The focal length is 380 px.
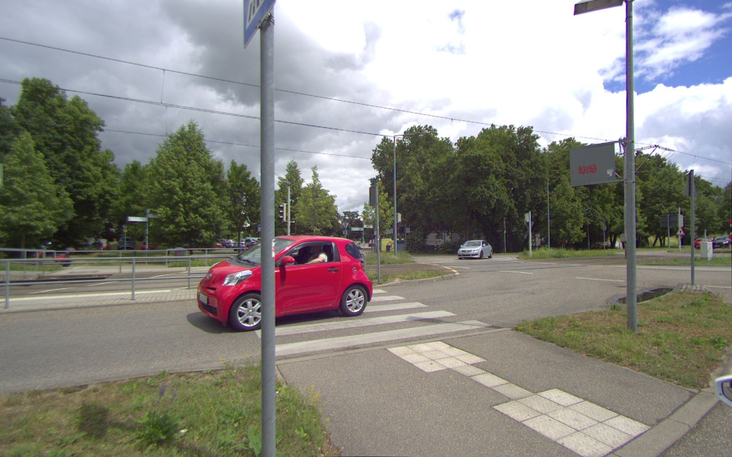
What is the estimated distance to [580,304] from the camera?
822 centimetres

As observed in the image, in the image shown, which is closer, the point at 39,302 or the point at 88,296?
the point at 39,302

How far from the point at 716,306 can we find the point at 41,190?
30.1 metres

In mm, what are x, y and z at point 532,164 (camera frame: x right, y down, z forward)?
(21245, -8351, 48708)

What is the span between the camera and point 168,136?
25806 millimetres

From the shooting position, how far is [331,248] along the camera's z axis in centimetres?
790

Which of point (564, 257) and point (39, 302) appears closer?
point (39, 302)

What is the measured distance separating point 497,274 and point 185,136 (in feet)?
73.8

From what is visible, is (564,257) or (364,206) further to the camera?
(364,206)

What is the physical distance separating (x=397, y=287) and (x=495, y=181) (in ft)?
116

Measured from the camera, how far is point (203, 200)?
2530cm

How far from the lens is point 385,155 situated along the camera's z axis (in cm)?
7021

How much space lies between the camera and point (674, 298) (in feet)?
26.9

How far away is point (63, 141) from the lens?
28.3 m

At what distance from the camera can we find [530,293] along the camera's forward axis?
31.6ft

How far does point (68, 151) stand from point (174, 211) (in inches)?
454

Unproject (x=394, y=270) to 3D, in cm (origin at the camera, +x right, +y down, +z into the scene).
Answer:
(90, 136, 1334)

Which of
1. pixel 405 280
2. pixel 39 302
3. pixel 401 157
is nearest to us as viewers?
pixel 39 302

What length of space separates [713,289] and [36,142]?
37.1 m

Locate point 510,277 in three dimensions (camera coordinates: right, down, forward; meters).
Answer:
(4.96, 1.54, 13.13)

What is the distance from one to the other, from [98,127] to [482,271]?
33900mm

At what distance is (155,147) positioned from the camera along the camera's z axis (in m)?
25.6

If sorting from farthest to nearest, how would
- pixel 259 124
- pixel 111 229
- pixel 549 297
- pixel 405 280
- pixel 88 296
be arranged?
pixel 111 229 → pixel 405 280 → pixel 549 297 → pixel 88 296 → pixel 259 124
